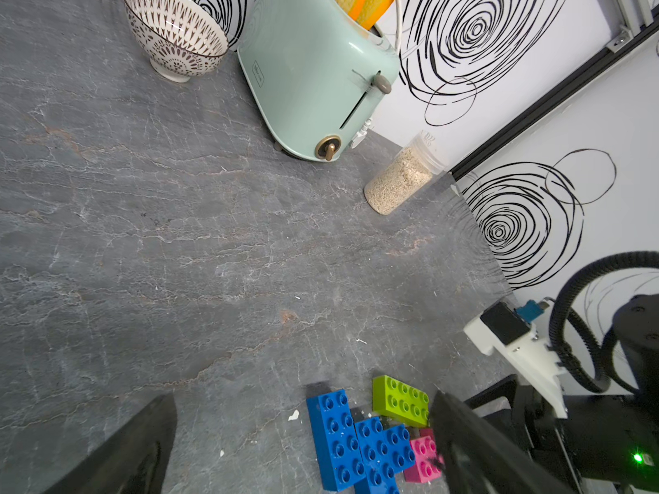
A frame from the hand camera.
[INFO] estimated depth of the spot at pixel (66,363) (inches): 6
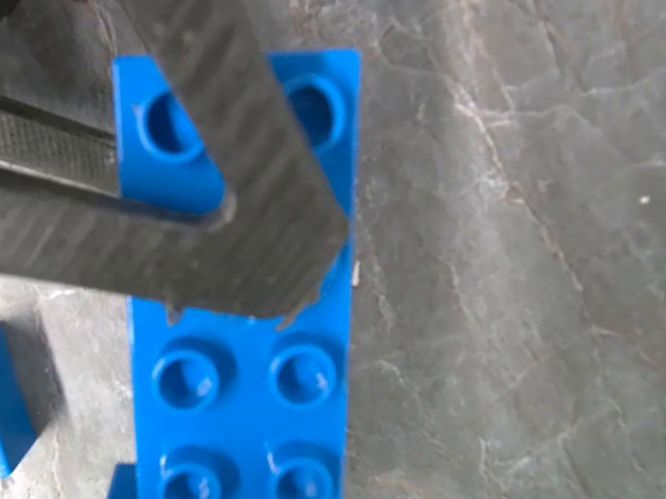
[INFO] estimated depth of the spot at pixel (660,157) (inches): 6
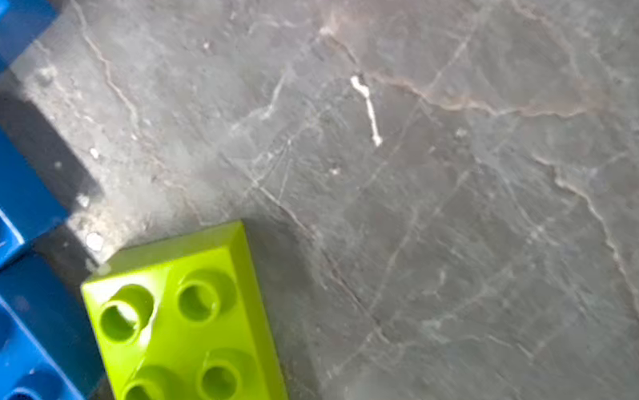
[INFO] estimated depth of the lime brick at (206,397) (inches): 4
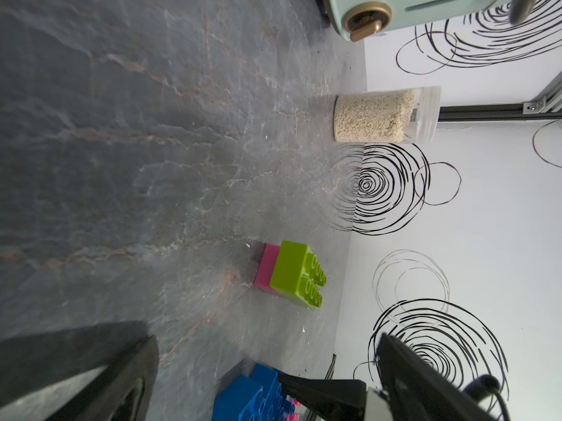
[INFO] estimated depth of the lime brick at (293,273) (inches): 6
